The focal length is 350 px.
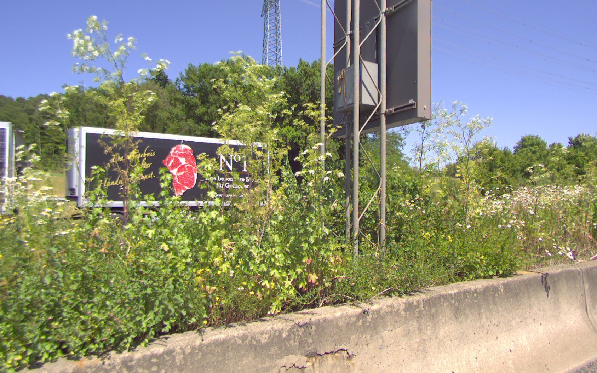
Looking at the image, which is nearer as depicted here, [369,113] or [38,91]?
[38,91]

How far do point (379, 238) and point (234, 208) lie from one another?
2151 mm

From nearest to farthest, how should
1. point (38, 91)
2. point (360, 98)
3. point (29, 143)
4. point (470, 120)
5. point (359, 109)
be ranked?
1. point (38, 91)
2. point (29, 143)
3. point (360, 98)
4. point (359, 109)
5. point (470, 120)

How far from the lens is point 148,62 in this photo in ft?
7.11

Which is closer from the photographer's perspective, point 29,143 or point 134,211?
point 134,211

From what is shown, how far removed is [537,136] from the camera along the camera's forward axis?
64.0 meters

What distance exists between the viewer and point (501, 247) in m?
3.21

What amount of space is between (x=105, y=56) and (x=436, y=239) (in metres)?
2.94

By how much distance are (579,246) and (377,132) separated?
3408mm

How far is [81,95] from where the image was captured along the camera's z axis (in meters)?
1.96

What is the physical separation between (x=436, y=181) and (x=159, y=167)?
3037mm

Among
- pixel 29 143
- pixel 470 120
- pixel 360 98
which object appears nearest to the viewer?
pixel 29 143

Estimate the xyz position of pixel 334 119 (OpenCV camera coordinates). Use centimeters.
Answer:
(41, -73, 399)

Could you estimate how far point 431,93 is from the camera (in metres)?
3.21

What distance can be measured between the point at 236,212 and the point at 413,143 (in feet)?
6.69

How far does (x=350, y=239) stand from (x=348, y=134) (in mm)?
1190

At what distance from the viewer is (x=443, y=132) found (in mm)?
3619

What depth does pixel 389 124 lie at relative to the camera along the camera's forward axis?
11.8ft

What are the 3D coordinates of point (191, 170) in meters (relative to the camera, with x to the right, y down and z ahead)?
(-0.58, -0.08, 1.87)

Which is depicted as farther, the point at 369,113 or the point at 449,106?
the point at 449,106

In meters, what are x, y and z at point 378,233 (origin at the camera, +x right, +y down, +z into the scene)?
(0.76, 0.43, 3.35)

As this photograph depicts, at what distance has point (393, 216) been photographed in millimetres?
3826

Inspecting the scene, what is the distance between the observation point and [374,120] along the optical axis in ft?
11.5
